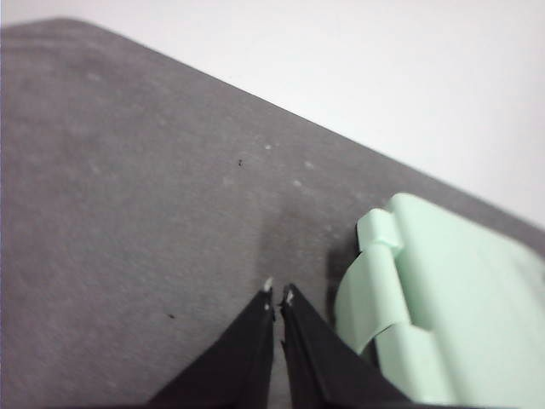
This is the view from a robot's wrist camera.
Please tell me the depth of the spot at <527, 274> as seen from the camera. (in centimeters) about 31.8 centimeters
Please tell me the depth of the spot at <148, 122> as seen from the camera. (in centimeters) about 44.6 centimeters
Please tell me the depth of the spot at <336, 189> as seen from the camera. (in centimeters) about 51.6 centimeters
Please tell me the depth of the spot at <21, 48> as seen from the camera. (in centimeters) about 45.9 centimeters
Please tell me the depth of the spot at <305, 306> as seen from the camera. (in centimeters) about 10.2 centimeters
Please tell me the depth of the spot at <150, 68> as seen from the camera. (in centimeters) about 58.6 centimeters
